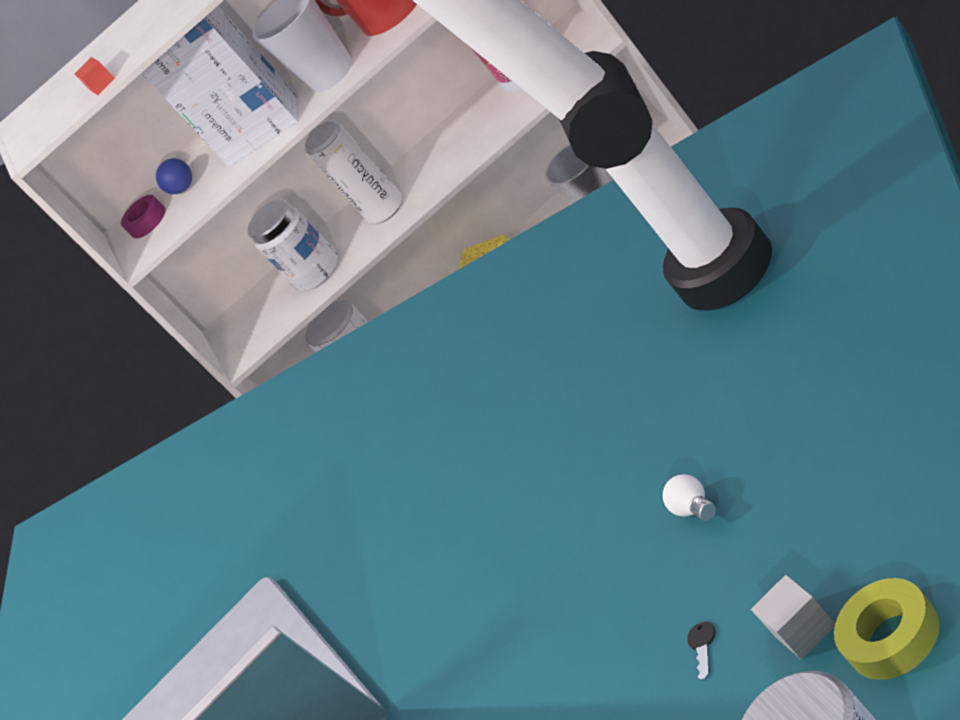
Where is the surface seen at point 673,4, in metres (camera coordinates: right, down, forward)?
(0.297, -0.546, 3.347)

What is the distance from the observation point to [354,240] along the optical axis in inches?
104.32

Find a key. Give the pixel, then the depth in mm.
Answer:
(701, 645), 1439 mm

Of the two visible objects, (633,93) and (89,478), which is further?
(89,478)

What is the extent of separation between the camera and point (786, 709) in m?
1.210

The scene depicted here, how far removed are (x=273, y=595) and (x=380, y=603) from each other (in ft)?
0.370

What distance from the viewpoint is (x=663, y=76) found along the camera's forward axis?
3228 mm

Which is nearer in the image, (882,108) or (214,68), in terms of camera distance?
(882,108)

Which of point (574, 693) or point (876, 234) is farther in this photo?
point (876, 234)

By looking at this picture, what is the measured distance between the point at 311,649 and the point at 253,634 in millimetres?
77

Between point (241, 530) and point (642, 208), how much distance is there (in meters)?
0.476

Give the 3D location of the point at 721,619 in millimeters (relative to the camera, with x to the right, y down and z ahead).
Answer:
(161, 173, 1448)

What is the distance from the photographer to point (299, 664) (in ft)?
4.695

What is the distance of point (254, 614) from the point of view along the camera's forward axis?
174.6 cm

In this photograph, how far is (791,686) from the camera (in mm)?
1219

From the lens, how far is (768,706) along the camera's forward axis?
1.220 meters

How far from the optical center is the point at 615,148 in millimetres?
1570

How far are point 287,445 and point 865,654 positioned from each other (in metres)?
0.711
